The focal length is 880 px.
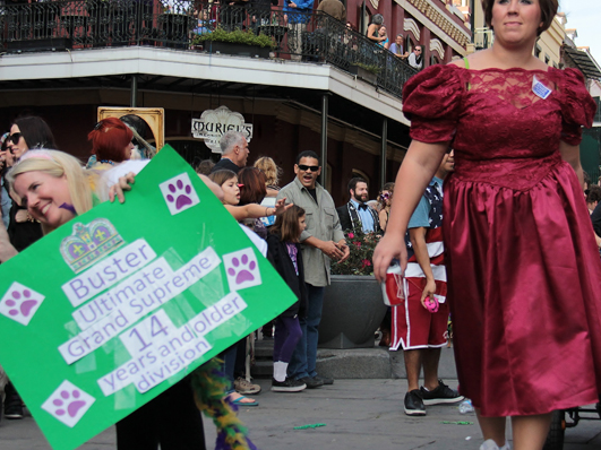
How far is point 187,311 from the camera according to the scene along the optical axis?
3146mm

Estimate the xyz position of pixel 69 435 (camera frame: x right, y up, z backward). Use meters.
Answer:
(-0.76, -0.70, -2.94)

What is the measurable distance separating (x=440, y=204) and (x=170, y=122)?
1365cm

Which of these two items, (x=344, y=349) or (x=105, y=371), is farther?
(x=344, y=349)

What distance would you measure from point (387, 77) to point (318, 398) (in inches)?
581

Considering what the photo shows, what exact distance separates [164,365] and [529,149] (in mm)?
1636

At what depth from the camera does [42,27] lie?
16.9 meters

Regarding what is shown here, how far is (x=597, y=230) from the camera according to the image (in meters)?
6.70

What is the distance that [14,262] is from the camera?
3.06 meters

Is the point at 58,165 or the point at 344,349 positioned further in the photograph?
the point at 344,349

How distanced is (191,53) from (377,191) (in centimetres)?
1083

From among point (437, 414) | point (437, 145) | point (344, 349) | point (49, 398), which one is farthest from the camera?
point (344, 349)

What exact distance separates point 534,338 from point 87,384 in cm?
163

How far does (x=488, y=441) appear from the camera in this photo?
353cm

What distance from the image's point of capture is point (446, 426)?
5458 mm

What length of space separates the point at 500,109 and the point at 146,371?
168 cm

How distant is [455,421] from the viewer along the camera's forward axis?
5718 mm

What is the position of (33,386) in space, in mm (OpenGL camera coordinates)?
(-892, -538, -2966)

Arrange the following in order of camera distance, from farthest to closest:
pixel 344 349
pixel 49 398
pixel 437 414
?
pixel 344 349, pixel 437 414, pixel 49 398

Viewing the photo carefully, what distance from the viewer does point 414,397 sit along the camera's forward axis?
6015 millimetres

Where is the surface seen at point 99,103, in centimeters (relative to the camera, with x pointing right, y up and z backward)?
(-430, 260, -1875)

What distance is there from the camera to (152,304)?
314 cm
